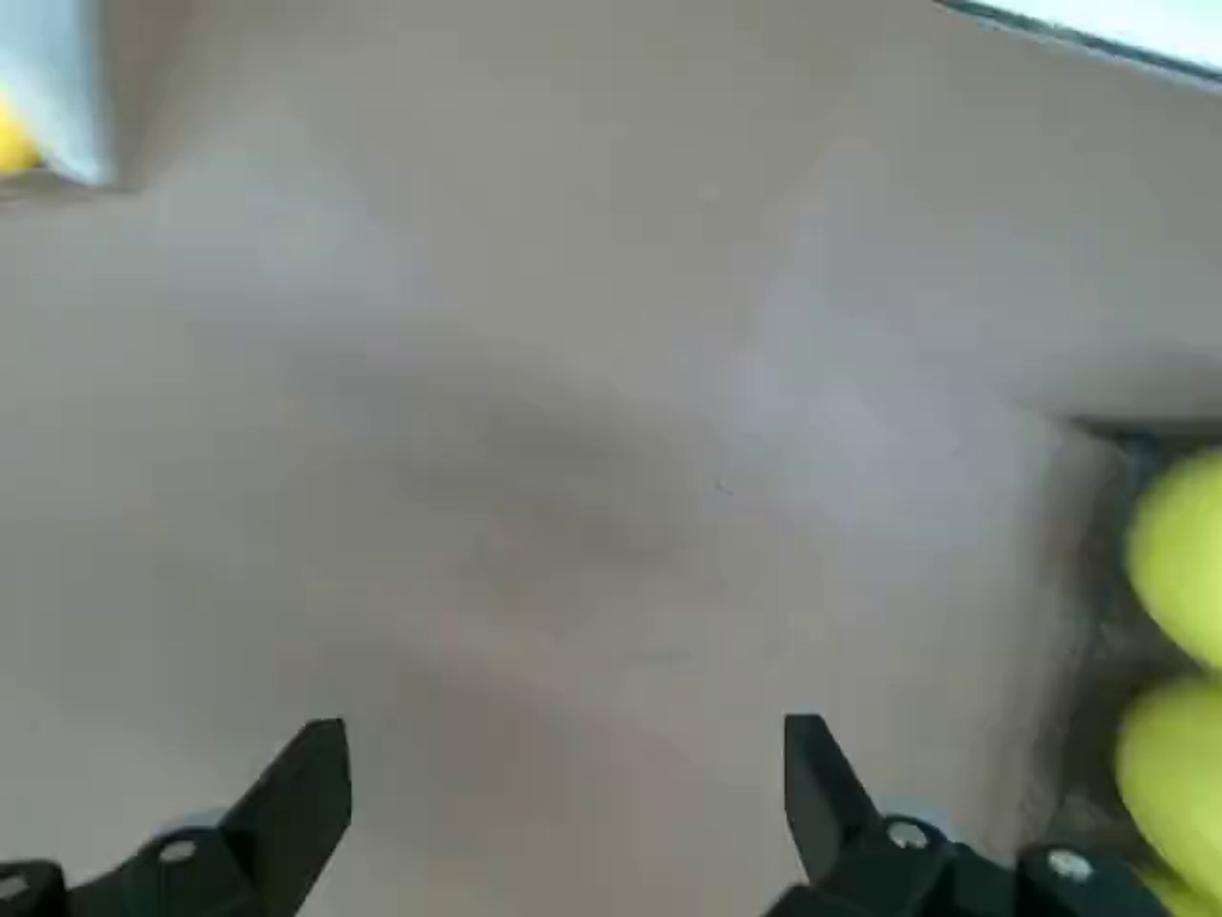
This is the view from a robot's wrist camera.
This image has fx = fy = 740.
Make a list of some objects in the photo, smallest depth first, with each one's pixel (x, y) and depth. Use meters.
yellow object: [1175, 533], 0.345 m
yellow tennis ball: [1169, 744], 0.354 m

